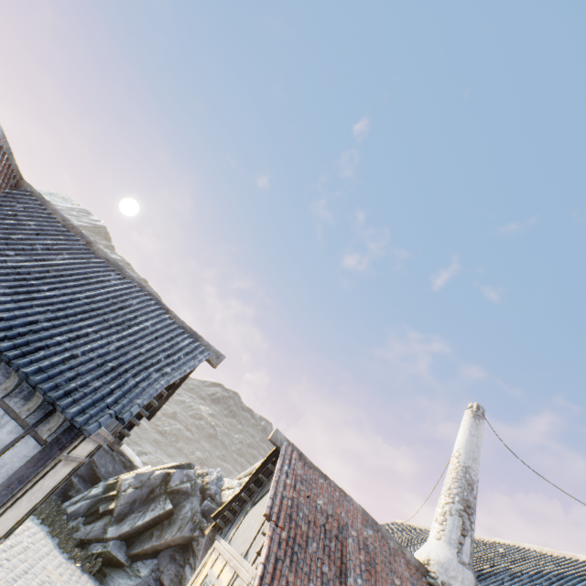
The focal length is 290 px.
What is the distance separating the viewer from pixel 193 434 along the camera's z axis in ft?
232

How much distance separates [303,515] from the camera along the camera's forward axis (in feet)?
22.8

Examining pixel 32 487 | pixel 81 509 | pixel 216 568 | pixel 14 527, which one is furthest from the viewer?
pixel 81 509

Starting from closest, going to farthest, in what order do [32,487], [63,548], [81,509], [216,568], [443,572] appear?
[32,487]
[216,568]
[443,572]
[63,548]
[81,509]

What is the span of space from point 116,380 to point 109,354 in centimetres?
65

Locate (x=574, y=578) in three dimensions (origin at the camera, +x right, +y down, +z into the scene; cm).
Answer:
(777, 787, 809)

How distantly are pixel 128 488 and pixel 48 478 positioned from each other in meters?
9.22

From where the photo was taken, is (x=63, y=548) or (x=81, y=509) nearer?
(x=63, y=548)

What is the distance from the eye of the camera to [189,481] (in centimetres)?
1384

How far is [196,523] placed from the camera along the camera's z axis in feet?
40.2

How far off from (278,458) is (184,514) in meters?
7.80

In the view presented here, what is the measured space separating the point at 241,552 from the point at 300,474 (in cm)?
212

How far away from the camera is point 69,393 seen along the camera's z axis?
4.69 meters

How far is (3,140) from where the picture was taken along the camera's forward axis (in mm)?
7371

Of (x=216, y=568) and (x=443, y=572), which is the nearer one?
(x=216, y=568)

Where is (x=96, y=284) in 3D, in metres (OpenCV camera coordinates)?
(-4.85, -0.22, 7.24)

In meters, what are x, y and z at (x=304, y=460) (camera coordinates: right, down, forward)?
(0.33, 4.88, 8.55)

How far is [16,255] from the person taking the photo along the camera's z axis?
6.24m

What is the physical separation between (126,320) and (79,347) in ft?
4.77

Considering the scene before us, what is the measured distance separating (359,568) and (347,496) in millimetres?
1872

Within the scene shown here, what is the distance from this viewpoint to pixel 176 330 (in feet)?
26.1

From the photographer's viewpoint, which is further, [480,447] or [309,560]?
[480,447]

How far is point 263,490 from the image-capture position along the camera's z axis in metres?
8.43
